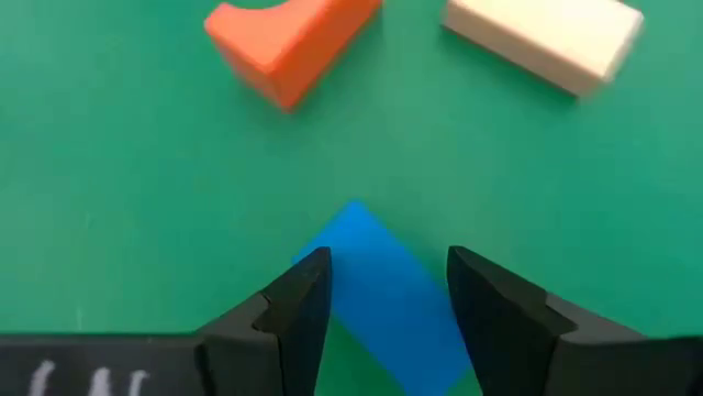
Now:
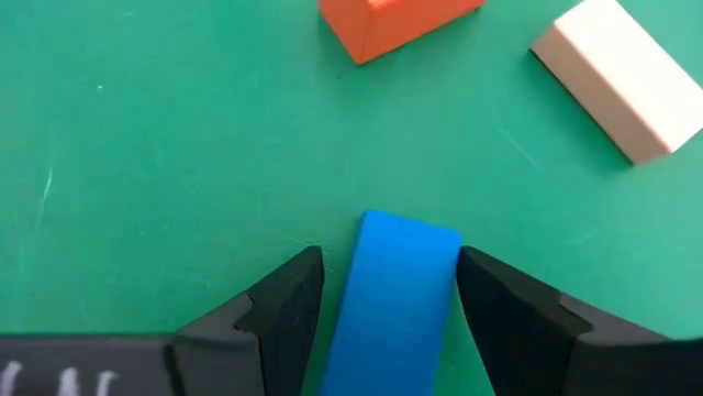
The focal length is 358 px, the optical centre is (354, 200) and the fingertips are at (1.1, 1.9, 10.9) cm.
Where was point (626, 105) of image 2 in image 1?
[536, 46]
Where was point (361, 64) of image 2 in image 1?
[290, 107]
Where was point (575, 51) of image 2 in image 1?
[474, 17]
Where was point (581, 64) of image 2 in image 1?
[484, 26]
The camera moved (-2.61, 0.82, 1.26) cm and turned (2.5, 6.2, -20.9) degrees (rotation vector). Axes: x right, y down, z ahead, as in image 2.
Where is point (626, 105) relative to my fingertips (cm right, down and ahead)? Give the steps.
In image 1: (536, 46)
Lens distortion: small
Without the rotation = (536, 46) rotated by (-2.5, -6.2, 20.9) degrees = (525, 134)
Disparity in x = 525 - 626 = -101 px
Pixels from centre = 525 - 354 = 171 px
Depth = (focal length · move right - pixels from centre · move ahead) / disparity = (358 · (-2.61) - 171 · 1.26) / (-101) = (-934.38 - 215.46) / (-101) = -1149.84 / (-101) = 11.4 cm
Right of the camera ≈ 8.8 cm
Down from the camera ≈ -3.1 cm
From the fingertips = (right, down, depth) - fingertips = (8.8, -3.1, 11.4) - (1.1, 1.9, 10.9) = (7.7, -5.0, 0.5) cm
Would the fingertips close on that exact spot? no
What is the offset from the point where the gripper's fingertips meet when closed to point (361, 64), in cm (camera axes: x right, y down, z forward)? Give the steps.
In image 1: (290, 107)
Lens distortion: small
Without the rotation = (290, 107) rotated by (-2.5, -6.2, 20.9) degrees = (286, 98)
Disparity in x = 286 - 361 = -75 px
Pixels from centre = 286 - 354 = -68 px
Depth = (focal length · move right - pixels from centre · move ahead) / disparity = (358 · (-2.61) - (-68) · 1.26) / (-75) = (-934.38 - (-85.68)) / (-75) = -848.7 / (-75) = 11.3 cm
Right of the camera = (x - centre x) · depth / focal length = (361 - 354) · 11.3 / 358 = 0.2 cm
Down from the camera = (y - centre y) · depth / focal length = (64 - 200) · 11.3 / 358 = -4.3 cm
From the fingertips = (right, down, depth) - fingertips = (0.2, -4.3, 11.3) - (1.1, 1.9, 10.9) = (-0.9, -6.2, 0.4) cm
Would the fingertips close on that exact spot? no
